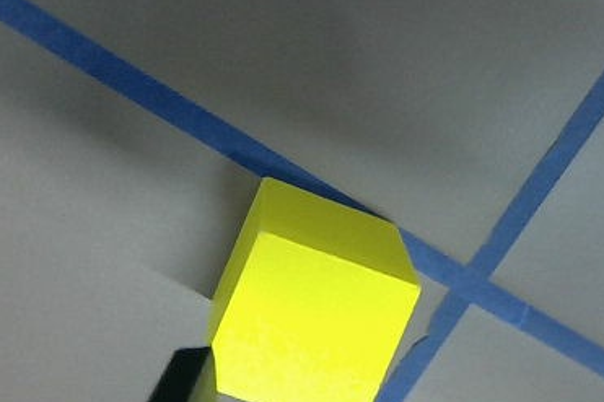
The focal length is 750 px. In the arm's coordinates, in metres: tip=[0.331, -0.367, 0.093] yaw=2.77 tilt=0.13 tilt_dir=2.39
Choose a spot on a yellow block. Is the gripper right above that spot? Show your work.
Yellow block: at (318, 290)
Where the gripper would land: (401, 254)
Gap right in the image ≈ -0.025 m
Gap up in the image ≈ -0.004 m
Image right, in the arm's axes = (cos(yaw), sin(yaw)) = (cos(2.77), sin(2.77)) = (-0.932, 0.363)
Image up, in the arm's axes = (-sin(yaw), cos(yaw)) = (-0.363, -0.932)
Move = gap right × image right + gap up × image up = -0.025 × (-0.932, 0.363) + (-0.004) × (-0.363, -0.932) = (0.025, -0.005) m
Goal = tip + move = (0.331, -0.367) + (0.025, -0.005) = (0.356, -0.372) m
Distance to move = √(0.025² + (-0.005)²) = 0.025 m
Lined up (within 0.02 m)? 0.025 ≥ 0.02, so no
